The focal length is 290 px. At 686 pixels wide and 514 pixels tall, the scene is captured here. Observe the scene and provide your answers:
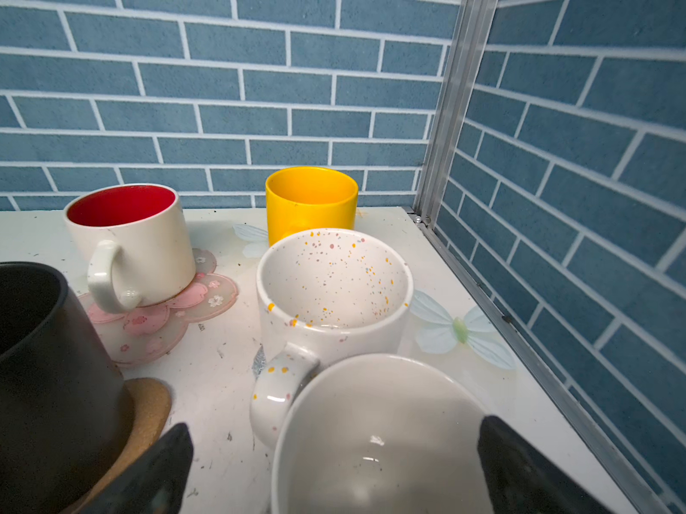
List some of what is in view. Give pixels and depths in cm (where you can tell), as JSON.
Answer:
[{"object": "pale cup", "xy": [380, 444]}, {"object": "pink flower coaster", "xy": [149, 329], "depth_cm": 24.2}, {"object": "speckled cup", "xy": [333, 285], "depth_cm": 22.5}]

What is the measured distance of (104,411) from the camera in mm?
147

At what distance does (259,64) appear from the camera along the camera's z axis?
0.388 meters

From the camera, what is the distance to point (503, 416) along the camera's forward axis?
0.218 metres

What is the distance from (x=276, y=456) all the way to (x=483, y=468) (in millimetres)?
66

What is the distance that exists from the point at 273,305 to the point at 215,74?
0.372m

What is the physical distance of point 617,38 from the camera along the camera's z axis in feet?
0.835

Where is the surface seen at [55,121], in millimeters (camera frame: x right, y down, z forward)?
(-384, -169, 369)

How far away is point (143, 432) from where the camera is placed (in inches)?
6.81

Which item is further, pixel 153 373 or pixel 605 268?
pixel 605 268

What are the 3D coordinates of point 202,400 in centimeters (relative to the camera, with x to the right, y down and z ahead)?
(-10.2, 9.7, 20.0)

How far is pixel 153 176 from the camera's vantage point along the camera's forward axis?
42.9 cm

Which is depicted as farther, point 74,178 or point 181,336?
point 74,178

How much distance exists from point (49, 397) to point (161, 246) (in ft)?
0.472

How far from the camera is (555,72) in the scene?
12.16 inches

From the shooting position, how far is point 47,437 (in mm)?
119

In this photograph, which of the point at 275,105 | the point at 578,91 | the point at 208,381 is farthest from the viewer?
the point at 275,105

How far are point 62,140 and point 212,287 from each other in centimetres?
32.2
